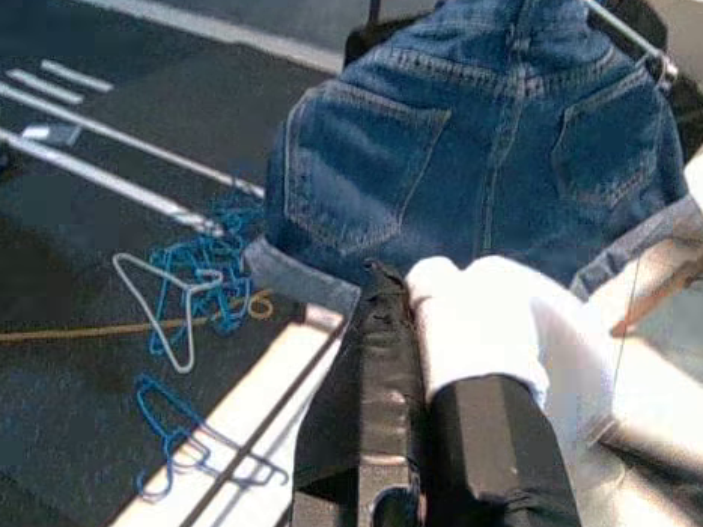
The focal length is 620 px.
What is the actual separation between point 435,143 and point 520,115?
77 mm

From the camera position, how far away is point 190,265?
136.0cm

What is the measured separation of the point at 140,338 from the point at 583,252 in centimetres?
89.4

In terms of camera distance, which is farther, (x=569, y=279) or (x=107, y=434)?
(x=107, y=434)

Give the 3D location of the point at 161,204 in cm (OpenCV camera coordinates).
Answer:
(-47.7, -15.1, 150.7)

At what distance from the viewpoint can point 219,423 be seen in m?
1.087

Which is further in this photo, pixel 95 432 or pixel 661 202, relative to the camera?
pixel 95 432

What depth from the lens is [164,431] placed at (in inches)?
41.68

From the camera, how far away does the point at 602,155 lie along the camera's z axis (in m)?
0.566

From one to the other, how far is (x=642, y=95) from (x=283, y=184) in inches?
13.44

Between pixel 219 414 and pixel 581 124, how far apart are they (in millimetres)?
818

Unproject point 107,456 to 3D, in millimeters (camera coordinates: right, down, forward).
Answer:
(-401, 317, 1009)

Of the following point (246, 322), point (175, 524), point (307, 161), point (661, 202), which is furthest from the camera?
point (246, 322)

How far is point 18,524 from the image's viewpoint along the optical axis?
0.913m

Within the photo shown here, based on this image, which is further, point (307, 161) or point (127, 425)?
point (127, 425)

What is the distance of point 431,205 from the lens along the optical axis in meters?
0.521

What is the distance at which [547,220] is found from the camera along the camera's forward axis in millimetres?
579

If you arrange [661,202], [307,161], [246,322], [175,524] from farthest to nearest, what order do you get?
[246,322] → [175,524] → [661,202] → [307,161]

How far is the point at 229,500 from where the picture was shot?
3.265 feet

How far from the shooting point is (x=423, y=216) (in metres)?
0.522

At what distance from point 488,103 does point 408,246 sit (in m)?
0.136

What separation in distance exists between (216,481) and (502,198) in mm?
651

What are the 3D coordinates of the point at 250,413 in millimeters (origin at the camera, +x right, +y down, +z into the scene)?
(-183, 269, 1112)
